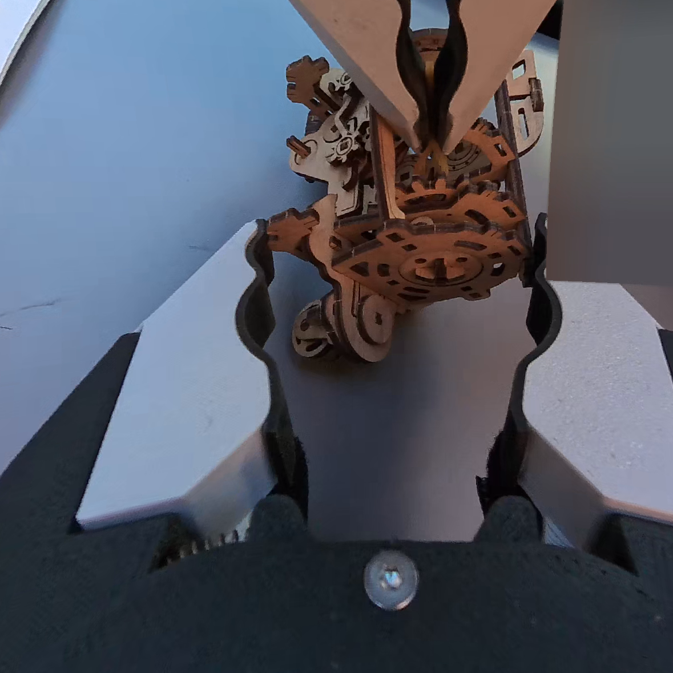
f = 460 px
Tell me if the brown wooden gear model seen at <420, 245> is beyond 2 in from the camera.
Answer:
Yes.
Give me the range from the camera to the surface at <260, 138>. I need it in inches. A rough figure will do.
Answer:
7 in.
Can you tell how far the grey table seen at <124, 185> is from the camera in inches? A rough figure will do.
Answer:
7 in.
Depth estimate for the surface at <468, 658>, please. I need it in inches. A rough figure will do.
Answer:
2 in.
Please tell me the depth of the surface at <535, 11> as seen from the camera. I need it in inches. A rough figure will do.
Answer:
3 in.
